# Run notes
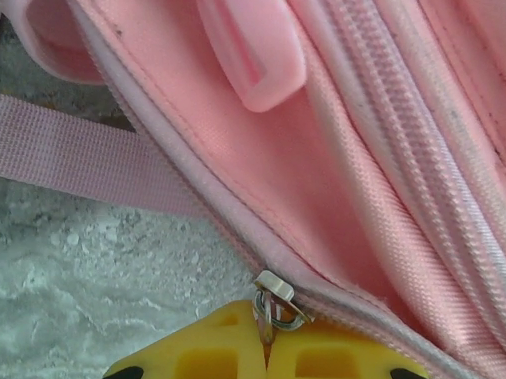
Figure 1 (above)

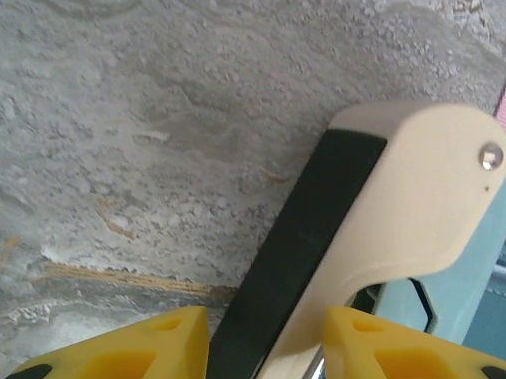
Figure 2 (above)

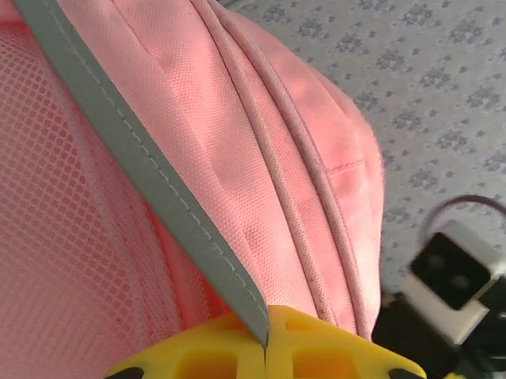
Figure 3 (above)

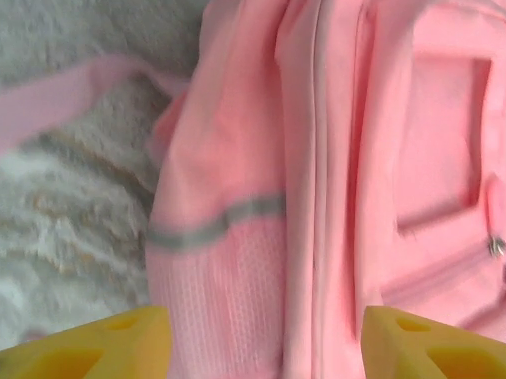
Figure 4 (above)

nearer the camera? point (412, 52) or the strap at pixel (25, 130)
Point (412, 52)
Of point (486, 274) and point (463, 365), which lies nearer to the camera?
Point (463, 365)
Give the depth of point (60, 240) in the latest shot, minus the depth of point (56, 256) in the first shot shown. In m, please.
0.062 m
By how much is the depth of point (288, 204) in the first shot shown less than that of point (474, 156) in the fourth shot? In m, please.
0.108 m
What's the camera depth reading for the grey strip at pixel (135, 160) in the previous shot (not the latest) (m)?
~0.073 m
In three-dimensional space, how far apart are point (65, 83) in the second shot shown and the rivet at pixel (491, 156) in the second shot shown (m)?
~0.116 m
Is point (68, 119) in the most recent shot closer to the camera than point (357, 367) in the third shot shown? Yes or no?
No
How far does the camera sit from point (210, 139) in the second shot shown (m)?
~0.123 m
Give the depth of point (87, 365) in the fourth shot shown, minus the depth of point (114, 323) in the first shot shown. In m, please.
-0.072 m
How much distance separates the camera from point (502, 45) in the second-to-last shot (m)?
~0.632 m
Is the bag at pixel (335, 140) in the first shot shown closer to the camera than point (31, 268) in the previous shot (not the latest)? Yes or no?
Yes
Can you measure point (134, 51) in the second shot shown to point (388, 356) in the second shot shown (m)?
~0.103 m
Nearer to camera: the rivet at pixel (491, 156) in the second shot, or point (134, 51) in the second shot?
The rivet at pixel (491, 156) in the second shot
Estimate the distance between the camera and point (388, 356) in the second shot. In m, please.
~0.071 m
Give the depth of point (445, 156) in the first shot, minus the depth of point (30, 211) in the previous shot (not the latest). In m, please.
-0.028 m
